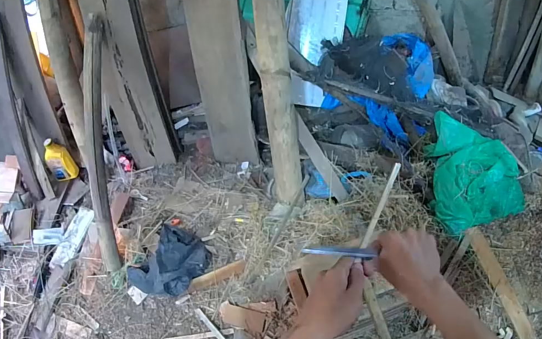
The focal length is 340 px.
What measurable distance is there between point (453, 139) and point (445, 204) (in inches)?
7.89

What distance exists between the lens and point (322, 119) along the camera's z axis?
1.26 meters

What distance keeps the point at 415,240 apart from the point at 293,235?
1.916 ft

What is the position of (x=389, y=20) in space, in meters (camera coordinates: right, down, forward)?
(0.505, -0.662, 1.332)

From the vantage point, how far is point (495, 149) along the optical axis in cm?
87.0

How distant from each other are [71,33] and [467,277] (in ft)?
5.62

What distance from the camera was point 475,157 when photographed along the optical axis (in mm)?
880

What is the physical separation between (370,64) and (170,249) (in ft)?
2.80

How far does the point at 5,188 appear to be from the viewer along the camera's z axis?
1068 mm

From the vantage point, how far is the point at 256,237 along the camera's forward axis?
3.227 ft

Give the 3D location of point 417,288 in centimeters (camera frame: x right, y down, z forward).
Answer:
(17.1, 14.3, 36.1)

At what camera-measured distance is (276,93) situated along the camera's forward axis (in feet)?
2.91

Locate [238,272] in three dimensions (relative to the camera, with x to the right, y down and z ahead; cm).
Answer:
(-9.4, 28.6, 92.0)

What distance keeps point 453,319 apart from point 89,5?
1.18m

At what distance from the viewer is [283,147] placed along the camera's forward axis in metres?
0.95

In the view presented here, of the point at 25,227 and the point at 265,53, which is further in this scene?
the point at 25,227

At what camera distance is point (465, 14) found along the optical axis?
119.1cm

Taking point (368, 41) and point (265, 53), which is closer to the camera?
point (265, 53)

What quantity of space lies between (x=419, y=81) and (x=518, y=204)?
0.58 metres

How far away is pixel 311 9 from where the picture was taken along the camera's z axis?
1.18 m
